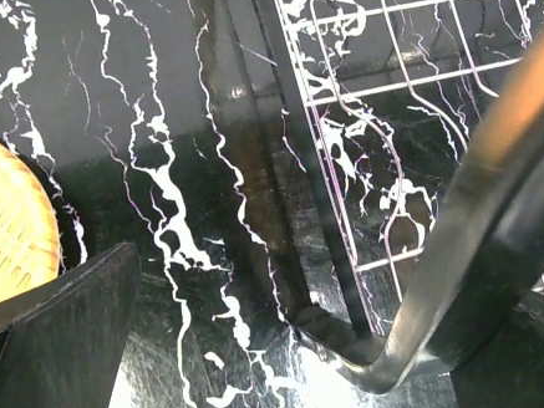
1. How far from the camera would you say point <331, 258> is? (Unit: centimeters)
I'd say 27.6 cm.
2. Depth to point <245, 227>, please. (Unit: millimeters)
Around 273 mm.
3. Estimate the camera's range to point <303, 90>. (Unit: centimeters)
28.7 cm.
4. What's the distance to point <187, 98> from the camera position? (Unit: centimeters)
Around 27.9 cm.
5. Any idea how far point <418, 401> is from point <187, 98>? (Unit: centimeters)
They're about 21.6 cm apart.
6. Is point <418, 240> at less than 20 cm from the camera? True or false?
false
